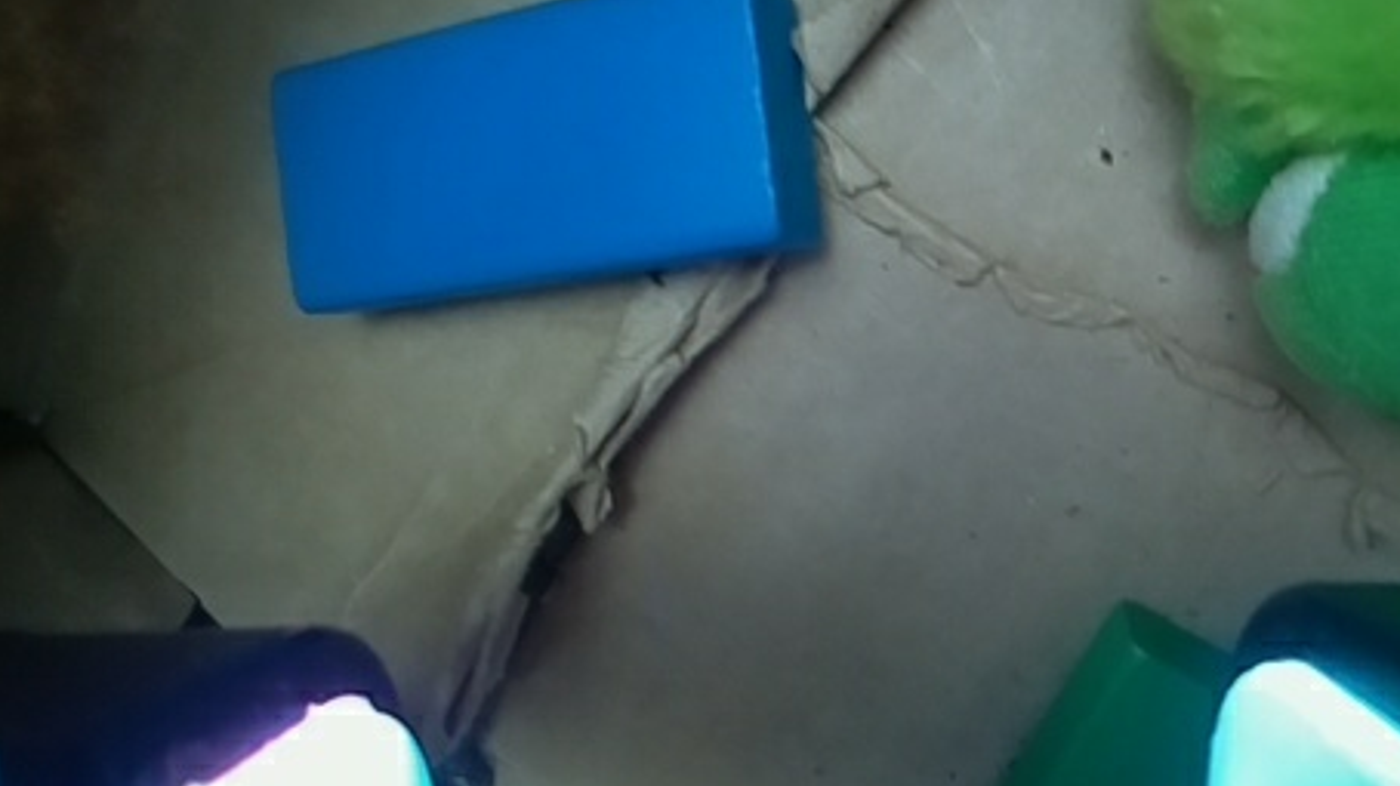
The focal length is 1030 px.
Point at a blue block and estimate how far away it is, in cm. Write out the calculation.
Position in the image: (621, 127)
Edge pixels: (524, 10), (563, 281)
Size in pixels = √((563 − 524)² + (281 − 10)²) = 274 px
Physical size ≈ 3.1 cm
Depth = focal length × physical size ÷ size in pixels = 1030 × 3.1 ÷ 274 = 11.7 cm
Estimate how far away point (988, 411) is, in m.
0.13
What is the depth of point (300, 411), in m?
0.14
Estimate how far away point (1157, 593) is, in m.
0.12
